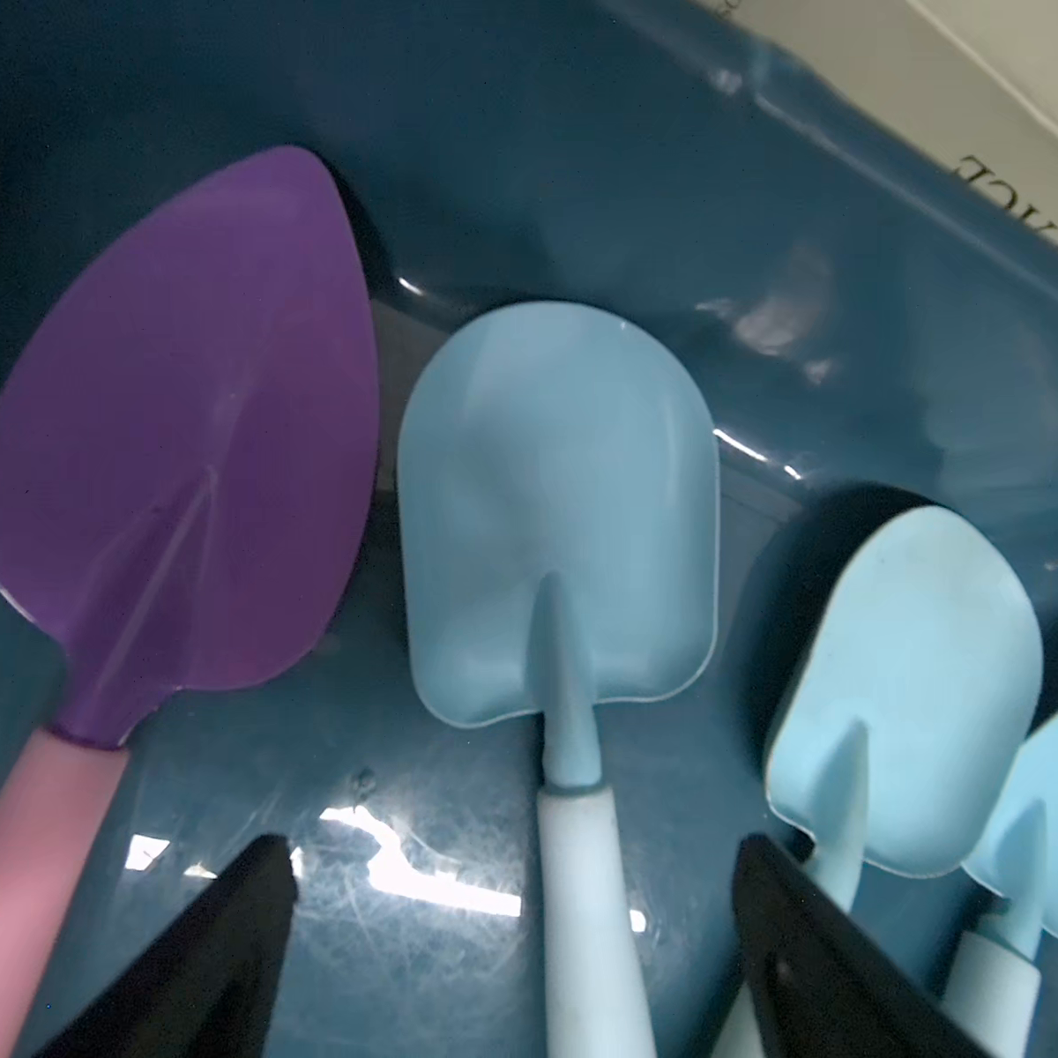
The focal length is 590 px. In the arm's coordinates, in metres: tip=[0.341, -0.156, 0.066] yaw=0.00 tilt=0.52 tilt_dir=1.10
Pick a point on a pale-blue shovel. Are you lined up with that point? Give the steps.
Pale-blue shovel: at (557, 512)
Where the gripper would land: (462, 753)
Error right in the image ≈ 0.019 m
Error up in the image ≈ 0.053 m
Image right, in the arm's axes = (cos(yaw), sin(yaw)) = (cos(0.00), sin(0.00)) = (1.000, 0.000)
Image up, in the arm's axes = (-sin(yaw), cos(yaw)) = (0.000, 1.000)
Move = error right · image right + error up · image up = 0.019 · (1.000, 0.000) + 0.053 · (0.000, 1.000) = (0.019, 0.053) m
Target = tip + move = (0.341, -0.156) + (0.019, 0.053) = (0.360, -0.103) m
Length of the move = √(0.019² + 0.053²) = 0.056 m
Lined up (within 0.02 m)? 0.056 ≥ 0.02, so no
